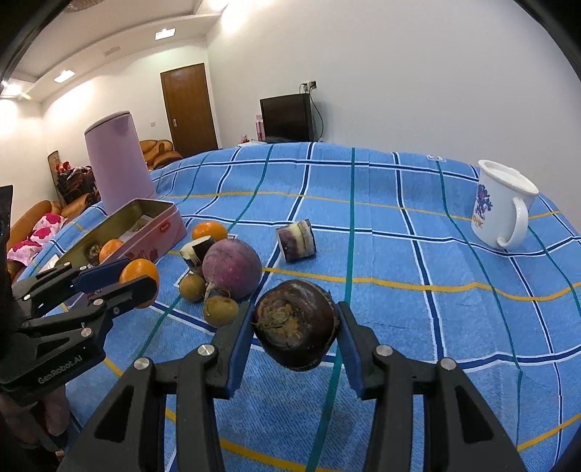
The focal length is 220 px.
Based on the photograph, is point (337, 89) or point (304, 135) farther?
point (304, 135)

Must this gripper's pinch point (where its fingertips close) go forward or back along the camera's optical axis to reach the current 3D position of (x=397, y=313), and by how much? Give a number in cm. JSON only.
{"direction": "forward", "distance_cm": 3.2}

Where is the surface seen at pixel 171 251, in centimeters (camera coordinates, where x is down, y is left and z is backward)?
(0.1, 15.9, -26.1)

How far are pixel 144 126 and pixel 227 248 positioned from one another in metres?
4.502

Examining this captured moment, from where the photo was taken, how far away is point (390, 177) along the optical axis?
317 mm

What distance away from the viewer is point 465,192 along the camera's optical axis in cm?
27.4

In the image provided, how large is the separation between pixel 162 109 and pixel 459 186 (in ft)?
15.134

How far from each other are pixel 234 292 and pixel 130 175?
401 mm

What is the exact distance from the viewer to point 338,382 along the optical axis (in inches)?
4.91

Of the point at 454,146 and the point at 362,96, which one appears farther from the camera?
the point at 362,96

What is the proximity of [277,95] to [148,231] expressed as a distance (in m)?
2.296

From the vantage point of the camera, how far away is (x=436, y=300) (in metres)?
0.162

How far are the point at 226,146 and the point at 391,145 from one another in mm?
3285

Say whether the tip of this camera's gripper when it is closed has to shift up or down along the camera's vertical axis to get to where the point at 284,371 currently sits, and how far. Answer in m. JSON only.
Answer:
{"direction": "down", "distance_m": 0.046}

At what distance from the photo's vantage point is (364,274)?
0.652 feet

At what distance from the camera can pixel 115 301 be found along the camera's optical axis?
104 mm

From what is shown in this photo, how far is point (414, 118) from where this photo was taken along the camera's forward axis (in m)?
0.987

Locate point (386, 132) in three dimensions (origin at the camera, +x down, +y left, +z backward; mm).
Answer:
(-756, -598, -1199)

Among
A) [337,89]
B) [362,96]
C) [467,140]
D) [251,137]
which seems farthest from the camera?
[251,137]

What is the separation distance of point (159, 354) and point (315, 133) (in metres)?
1.900

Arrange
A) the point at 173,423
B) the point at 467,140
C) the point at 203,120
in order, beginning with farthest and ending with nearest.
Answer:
1. the point at 203,120
2. the point at 467,140
3. the point at 173,423

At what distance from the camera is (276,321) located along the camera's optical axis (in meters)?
0.100

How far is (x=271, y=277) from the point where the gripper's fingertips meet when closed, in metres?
0.083

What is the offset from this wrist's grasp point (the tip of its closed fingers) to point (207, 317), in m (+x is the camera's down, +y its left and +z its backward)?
(0.016, 0.068, -0.029)

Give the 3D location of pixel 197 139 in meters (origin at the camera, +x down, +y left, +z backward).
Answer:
(-2.185, 1.893, -3.736)

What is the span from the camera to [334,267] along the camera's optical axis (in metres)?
0.212

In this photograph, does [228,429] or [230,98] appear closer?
[228,429]
